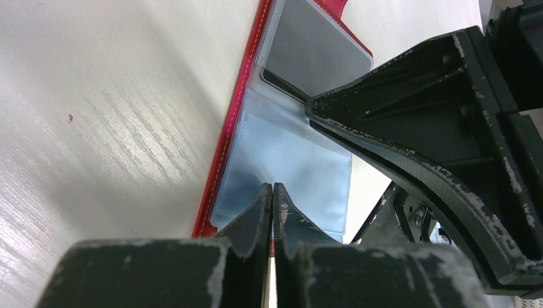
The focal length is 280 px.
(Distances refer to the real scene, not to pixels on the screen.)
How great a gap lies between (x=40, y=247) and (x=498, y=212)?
160mm

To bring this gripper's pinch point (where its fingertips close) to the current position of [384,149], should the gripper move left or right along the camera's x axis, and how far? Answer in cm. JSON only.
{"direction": "right", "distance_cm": 5.0}

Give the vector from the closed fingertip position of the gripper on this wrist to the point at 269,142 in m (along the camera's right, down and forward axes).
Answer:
(-0.002, -0.026, 0.006)

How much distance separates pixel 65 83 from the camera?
10.1 cm

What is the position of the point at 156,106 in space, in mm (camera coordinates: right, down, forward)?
(-52, -21, 121)

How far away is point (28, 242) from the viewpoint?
0.317ft

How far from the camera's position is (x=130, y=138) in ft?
0.378

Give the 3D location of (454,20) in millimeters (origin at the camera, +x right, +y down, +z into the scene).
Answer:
(214, -161, 327)

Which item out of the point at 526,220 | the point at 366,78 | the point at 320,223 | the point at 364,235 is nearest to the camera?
the point at 526,220

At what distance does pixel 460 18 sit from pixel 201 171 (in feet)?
1.230

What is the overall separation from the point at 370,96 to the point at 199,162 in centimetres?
9.2

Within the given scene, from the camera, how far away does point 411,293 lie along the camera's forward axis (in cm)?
3.0

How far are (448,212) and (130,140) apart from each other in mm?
136

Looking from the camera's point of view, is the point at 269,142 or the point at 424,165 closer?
the point at 424,165

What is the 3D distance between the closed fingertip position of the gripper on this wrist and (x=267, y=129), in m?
0.033

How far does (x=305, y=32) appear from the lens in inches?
6.49

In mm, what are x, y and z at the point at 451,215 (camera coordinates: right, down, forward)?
(72, 25, 114)

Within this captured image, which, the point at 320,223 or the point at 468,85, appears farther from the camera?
the point at 320,223

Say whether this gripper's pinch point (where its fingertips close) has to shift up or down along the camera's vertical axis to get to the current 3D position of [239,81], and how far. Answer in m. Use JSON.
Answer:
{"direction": "up", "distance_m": 0.057}

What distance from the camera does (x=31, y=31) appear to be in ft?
0.311

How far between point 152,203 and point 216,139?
0.042 metres

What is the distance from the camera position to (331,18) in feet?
0.584

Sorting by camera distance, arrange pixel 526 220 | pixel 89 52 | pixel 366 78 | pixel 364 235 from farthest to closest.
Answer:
pixel 364 235 → pixel 366 78 → pixel 89 52 → pixel 526 220

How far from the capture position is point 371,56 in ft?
0.675

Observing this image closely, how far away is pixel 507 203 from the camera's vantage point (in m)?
0.088

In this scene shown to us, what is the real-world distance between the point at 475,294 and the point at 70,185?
123 millimetres

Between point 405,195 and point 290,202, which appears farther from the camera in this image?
point 405,195
